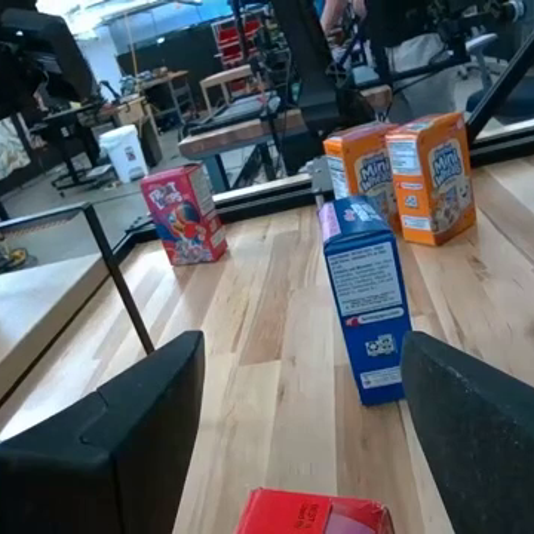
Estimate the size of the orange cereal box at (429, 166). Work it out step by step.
Actual span ≈ 12.8 cm
Opposite edges: (423, 118), (441, 243)
Apparent span = √((441 - 423)² + (243 - 118)²) = 126 px
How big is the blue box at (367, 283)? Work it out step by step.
Actual span ≈ 13.8 cm
Opposite edges: (348, 197), (393, 400)
Apparent span = √((393 - 348)² + (400 - 197)²) = 208 px
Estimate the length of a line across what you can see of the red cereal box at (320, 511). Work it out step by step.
Actual span ≈ 3.7 cm
Opposite edges: (244, 511), (387, 511)
Apparent span = 387 - 244 = 143 px
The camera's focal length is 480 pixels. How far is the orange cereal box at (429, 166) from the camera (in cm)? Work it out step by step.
Distance from the camera = focal length × actual span / apparent span = 480 × 12.8 / 126 = 48.8 cm
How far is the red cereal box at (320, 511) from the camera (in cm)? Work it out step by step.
Distance from the camera = focal length × actual span / apparent span = 480 × 3.7 / 143 = 12.4 cm
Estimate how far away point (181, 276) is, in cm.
62.2
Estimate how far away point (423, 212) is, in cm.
49.3
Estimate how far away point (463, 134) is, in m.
0.493
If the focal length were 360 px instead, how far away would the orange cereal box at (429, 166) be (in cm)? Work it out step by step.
Distance from the camera = focal length × actual span / apparent span = 360 × 12.8 / 126 = 36.6 cm
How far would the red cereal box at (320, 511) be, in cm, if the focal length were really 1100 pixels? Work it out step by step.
Distance from the camera = focal length × actual span / apparent span = 1100 × 3.7 / 143 = 28.5 cm
